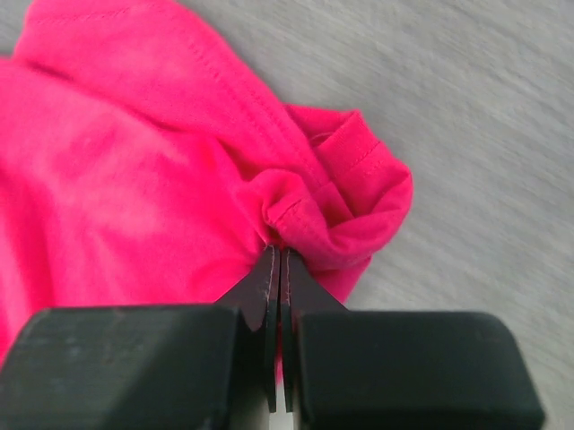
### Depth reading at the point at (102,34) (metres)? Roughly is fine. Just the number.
0.14

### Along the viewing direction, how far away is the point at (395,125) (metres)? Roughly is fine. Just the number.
0.16

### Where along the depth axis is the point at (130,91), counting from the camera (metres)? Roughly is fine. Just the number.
0.14

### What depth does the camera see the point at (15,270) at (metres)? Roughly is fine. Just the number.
0.14

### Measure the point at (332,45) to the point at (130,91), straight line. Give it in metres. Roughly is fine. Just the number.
0.09

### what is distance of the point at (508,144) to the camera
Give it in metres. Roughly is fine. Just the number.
0.16

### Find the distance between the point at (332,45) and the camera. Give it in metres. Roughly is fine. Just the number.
0.16

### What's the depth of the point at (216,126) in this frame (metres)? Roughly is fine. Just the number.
0.14

